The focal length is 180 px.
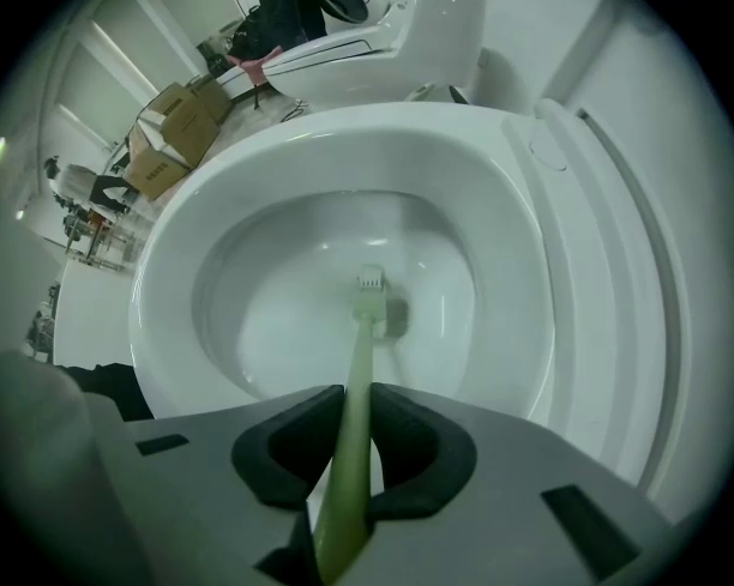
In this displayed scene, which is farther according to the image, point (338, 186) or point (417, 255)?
point (417, 255)

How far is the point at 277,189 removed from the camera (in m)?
0.18

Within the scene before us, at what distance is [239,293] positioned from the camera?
0.25 metres

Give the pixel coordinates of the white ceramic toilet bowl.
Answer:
(196, 221)

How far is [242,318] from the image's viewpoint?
0.825 feet

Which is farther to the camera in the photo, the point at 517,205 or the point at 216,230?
the point at 216,230

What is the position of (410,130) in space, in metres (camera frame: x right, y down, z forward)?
(0.037, -0.135, 0.118)

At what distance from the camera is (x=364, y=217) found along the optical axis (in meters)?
0.24

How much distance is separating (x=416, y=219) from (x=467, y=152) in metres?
0.12

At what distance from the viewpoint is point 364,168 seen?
163 mm

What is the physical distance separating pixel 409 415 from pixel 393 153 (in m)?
0.19

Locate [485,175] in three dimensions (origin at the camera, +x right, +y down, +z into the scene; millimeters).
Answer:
(92, -91, 112)

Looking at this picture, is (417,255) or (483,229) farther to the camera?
(417,255)

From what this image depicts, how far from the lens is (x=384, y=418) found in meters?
0.08

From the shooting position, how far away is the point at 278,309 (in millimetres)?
269

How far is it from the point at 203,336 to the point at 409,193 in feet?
1.03

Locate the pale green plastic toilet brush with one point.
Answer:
(360, 340)

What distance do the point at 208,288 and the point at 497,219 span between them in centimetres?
35.4

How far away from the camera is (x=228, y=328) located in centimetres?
23.1
